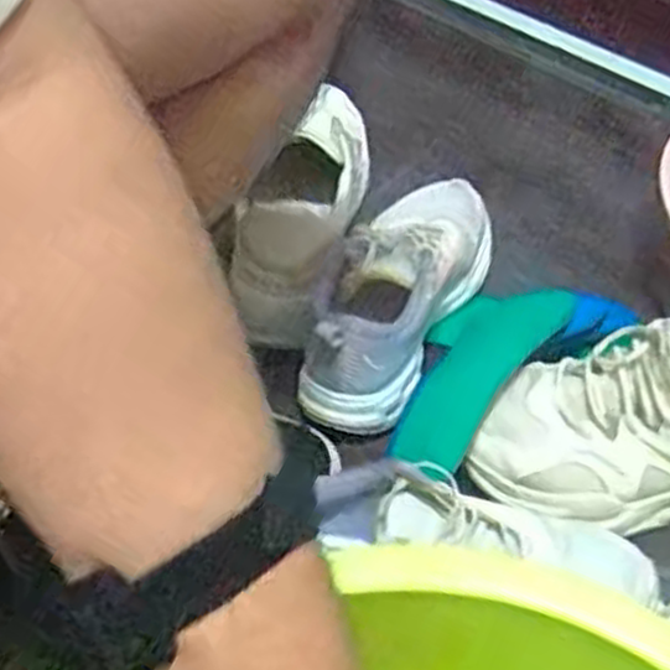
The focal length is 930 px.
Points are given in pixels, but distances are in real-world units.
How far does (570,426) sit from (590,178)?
1.099 feet

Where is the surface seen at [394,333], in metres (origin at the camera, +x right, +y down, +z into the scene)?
(0.042, -0.001, 0.642)

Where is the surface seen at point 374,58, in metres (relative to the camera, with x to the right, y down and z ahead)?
(0.043, -0.291, 0.965)

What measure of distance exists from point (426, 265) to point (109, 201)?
0.436m

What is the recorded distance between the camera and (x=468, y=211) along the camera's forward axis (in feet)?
2.532

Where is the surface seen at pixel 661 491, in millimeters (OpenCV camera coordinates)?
(221, 105, 615)

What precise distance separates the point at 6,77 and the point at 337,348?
0.394 meters

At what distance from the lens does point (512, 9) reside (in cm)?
101.6

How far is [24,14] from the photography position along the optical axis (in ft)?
0.778

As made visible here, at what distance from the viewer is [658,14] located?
0.948 metres

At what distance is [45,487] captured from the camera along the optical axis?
264 mm

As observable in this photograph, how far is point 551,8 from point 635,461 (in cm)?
63.0

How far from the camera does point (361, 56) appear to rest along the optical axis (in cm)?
95.6

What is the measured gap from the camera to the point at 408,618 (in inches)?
19.02

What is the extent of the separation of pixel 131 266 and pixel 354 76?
73.2cm

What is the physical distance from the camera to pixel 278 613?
27.3cm

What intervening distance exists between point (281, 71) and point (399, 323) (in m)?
0.288

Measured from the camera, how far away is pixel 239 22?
0.359 metres
